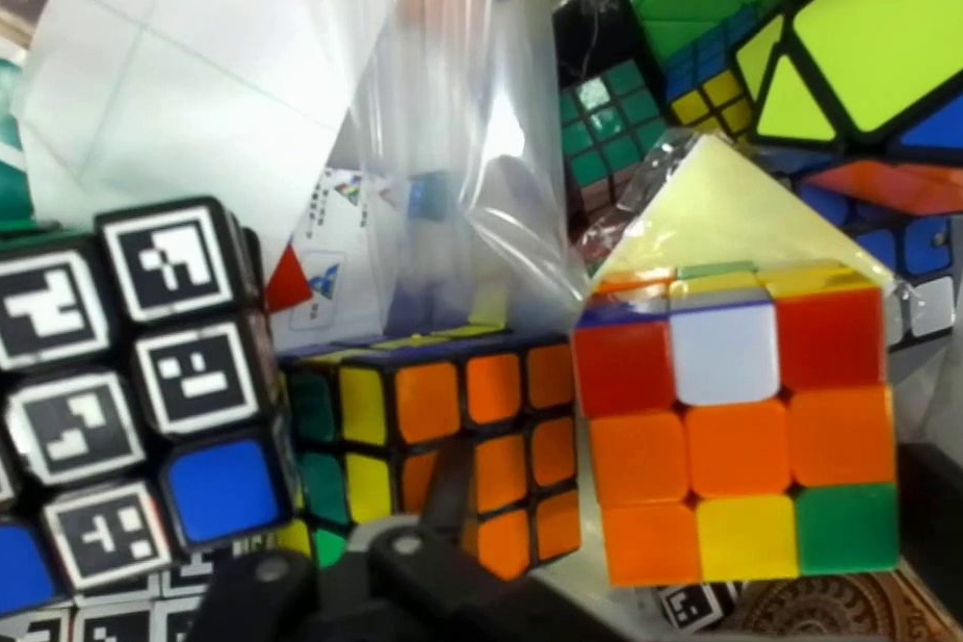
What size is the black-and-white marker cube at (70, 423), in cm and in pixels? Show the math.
Real size ≈ 1.5 cm
Opposite edges: (58, 379), (87, 479)
Size in the image = √((87 - 58)² + (479 - 379)²) = 104 px
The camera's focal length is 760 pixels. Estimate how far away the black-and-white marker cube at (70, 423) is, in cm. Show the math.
Depth = focal length · real size / size in the image = 760 · 1.5 / 104 = 11.0 cm
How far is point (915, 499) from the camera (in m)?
0.150
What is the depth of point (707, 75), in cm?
21.1
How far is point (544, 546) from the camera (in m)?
0.173
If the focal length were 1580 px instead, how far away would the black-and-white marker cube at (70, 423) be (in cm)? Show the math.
Depth = focal length · real size / size in the image = 1580 · 1.5 / 104 = 22.8 cm
